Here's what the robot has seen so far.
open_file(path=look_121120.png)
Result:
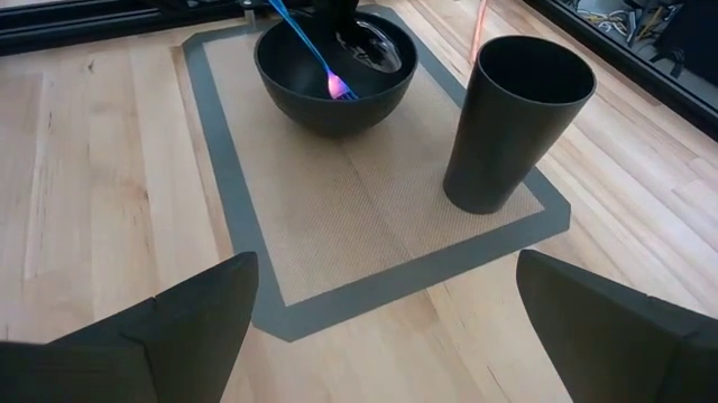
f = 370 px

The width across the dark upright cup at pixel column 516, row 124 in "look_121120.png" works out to 7.0 cm.
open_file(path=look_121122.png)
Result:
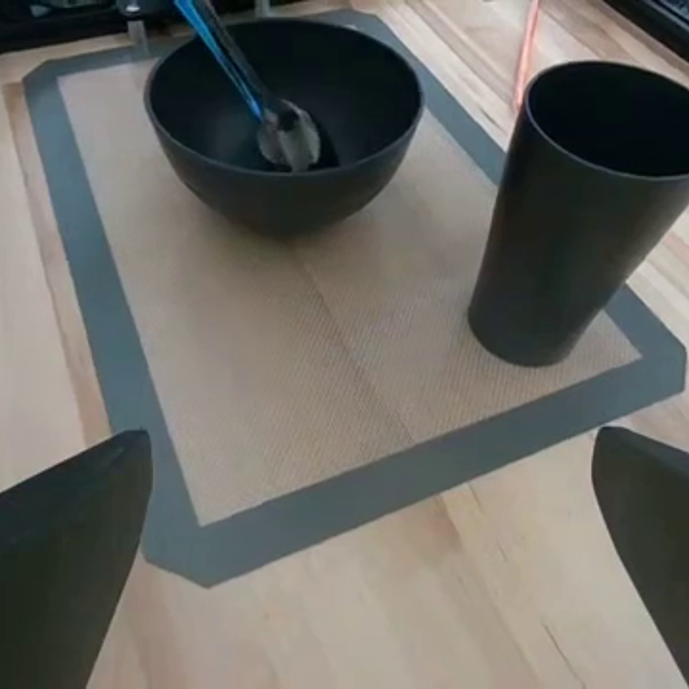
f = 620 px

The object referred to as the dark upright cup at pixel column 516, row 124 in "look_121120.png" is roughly 14.0 cm long.
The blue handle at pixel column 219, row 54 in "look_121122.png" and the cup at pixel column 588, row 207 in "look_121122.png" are 23.4 cm apart.
